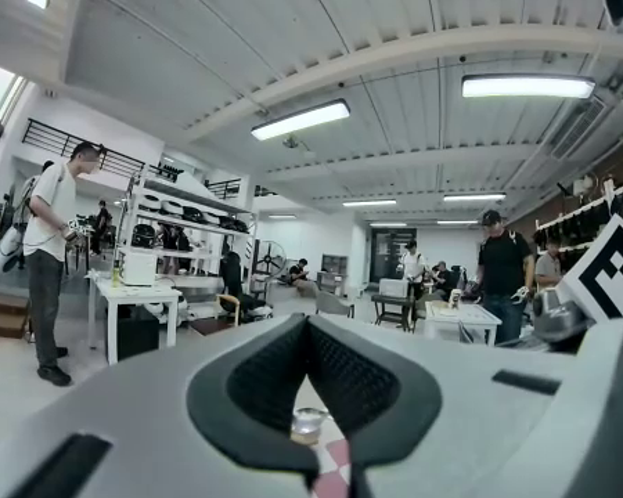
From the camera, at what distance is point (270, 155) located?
355.0 cm

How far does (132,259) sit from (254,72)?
2068 millimetres

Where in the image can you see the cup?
(305,423)

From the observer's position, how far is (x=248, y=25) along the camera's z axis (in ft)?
3.407

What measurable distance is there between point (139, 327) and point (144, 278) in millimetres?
424

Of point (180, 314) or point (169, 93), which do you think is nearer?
point (169, 93)

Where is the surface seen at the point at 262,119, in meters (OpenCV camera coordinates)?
(-0.667, -1.728, 2.415)

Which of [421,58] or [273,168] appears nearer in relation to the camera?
[421,58]

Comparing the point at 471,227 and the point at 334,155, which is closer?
the point at 334,155

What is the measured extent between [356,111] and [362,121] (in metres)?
0.214

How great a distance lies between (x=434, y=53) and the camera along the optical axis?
101.7 centimetres

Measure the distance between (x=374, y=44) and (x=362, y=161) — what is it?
7.157 ft

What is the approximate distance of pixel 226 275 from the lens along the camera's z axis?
276.5cm

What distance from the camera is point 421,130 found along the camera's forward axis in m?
2.321

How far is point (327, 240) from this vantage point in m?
5.312

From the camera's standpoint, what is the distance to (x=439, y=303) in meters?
2.070

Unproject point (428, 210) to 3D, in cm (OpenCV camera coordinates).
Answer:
(317.3, -95.5, 515.3)

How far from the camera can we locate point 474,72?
4.002ft
